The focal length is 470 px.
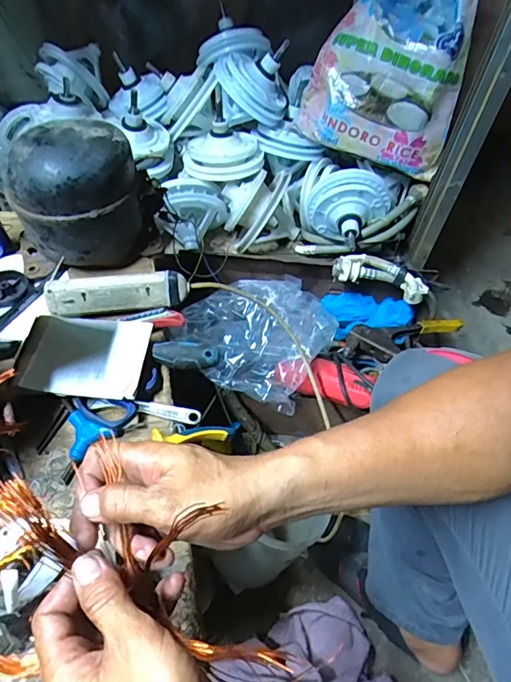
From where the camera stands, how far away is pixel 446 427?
335mm

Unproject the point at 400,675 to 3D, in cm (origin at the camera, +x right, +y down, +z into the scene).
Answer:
(21.3, 49.1, 68.9)

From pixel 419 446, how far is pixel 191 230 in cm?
61.3

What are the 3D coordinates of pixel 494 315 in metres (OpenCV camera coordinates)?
(0.569, -0.060, 1.116)

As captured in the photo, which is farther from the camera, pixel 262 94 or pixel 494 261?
pixel 494 261

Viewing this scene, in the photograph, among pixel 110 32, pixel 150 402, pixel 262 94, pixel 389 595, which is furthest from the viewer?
pixel 110 32

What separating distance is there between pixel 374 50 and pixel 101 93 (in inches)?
21.36

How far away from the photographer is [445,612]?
1.916 feet

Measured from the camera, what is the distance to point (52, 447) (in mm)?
515

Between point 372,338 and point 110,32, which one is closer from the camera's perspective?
point 372,338

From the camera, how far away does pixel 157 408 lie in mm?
544

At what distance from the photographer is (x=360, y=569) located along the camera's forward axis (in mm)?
702

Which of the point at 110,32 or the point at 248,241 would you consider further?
the point at 110,32

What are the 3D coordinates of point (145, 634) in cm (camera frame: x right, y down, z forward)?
(-5.9, 15.6, 25.0)

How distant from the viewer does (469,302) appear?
1.148m

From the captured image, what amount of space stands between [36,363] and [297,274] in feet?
1.613

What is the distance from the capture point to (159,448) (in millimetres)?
316

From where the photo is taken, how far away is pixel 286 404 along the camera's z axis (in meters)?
0.743

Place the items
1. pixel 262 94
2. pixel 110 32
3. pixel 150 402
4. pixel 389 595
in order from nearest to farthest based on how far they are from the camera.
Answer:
pixel 150 402
pixel 389 595
pixel 262 94
pixel 110 32

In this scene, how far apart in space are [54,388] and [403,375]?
37.5 centimetres

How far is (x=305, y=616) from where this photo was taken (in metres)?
0.701

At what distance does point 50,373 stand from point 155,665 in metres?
0.366

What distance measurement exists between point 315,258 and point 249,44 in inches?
16.80
